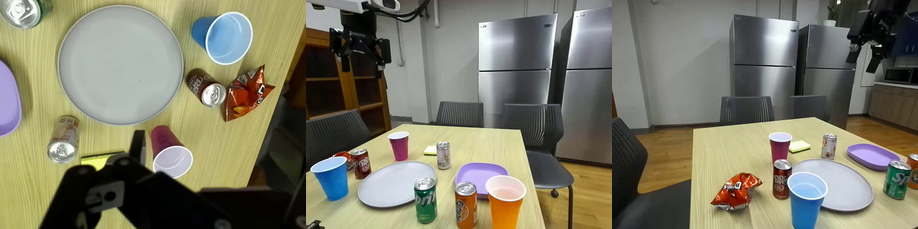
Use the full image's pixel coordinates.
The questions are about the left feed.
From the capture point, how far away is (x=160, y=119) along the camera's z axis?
1.960 feet

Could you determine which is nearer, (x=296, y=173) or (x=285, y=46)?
(x=296, y=173)

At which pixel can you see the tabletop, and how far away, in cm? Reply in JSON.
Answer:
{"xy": [6, 178], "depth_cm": 59.4}

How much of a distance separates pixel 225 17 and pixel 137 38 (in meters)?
0.182

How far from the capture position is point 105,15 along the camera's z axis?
0.461m

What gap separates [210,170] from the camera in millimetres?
718

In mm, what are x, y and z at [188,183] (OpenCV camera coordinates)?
(112, 217, 728)

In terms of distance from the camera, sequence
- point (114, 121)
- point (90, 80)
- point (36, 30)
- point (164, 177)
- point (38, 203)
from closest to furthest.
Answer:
point (164, 177) → point (36, 30) → point (90, 80) → point (114, 121) → point (38, 203)

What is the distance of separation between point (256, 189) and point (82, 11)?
46.0 centimetres

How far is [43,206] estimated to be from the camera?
2.157 feet

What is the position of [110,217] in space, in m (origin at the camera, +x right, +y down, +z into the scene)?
(-0.129, 0.316, 0.724)

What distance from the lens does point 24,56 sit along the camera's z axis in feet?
1.553

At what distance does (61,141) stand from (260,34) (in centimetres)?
49.7

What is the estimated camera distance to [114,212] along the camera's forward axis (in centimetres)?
71.9

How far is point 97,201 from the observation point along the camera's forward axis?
0.114m

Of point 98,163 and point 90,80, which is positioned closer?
point 90,80

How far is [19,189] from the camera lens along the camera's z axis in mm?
615

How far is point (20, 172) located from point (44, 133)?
12.9 centimetres
